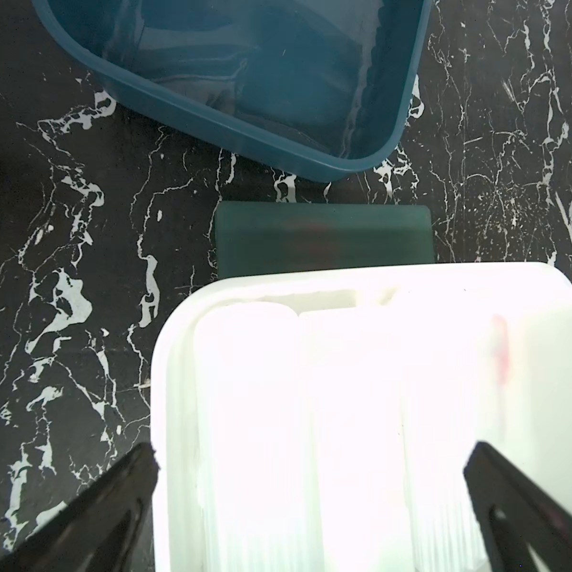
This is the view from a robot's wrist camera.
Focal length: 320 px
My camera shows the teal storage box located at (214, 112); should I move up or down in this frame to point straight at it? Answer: up
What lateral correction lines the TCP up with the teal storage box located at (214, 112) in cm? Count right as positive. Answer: -6.4
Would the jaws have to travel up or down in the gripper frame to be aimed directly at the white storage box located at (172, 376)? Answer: down
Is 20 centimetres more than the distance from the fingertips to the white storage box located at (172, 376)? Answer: Yes.
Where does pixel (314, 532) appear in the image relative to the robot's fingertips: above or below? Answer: Below.
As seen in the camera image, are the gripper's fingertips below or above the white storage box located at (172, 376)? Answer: Below.
